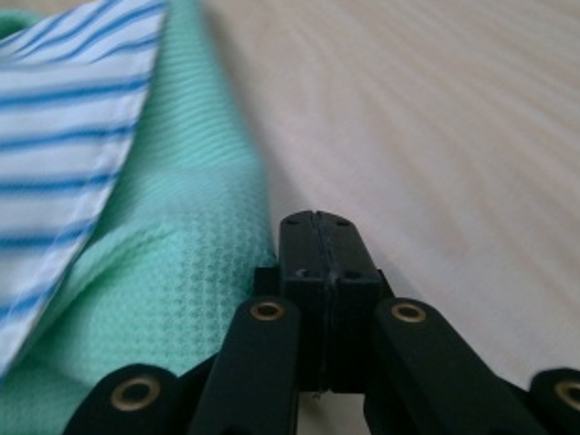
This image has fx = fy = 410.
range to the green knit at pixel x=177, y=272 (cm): 8.6
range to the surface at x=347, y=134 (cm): 14.3
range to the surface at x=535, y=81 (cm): 14.9
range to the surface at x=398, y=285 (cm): 12.0
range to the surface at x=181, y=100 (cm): 12.3
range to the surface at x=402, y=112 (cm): 14.6
